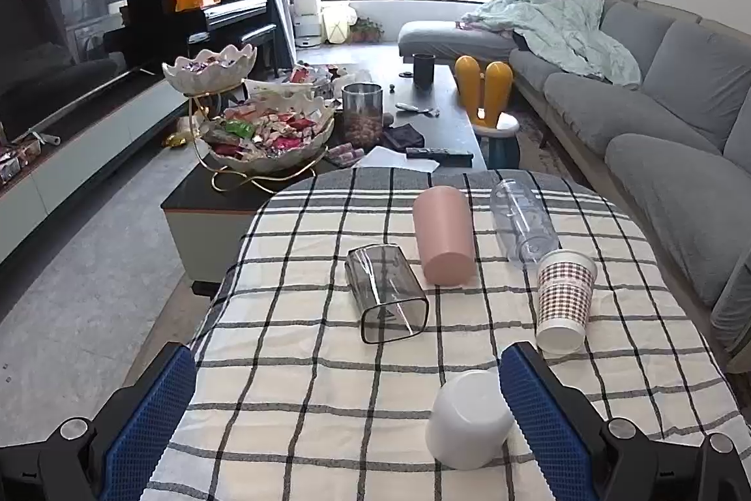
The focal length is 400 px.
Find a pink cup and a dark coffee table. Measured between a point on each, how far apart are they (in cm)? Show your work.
Pink cup: at (442, 235), depth ≈ 43.5 cm
Dark coffee table: at (220, 197), depth ≈ 80.8 cm
Difference across the image ≈ 38.0 cm
Depth difference = 80.8 − 43.5 = 37.3 cm
Distance = √(difference across the image² + depth difference²) = √(38.0² + 37.3²) = 53.2 cm
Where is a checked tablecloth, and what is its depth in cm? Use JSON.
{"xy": [326, 446], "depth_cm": 30.3}
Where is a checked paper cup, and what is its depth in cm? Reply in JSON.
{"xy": [564, 299], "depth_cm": 34.9}
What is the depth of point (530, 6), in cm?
220.4
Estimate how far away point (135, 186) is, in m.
1.75
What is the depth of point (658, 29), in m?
1.46
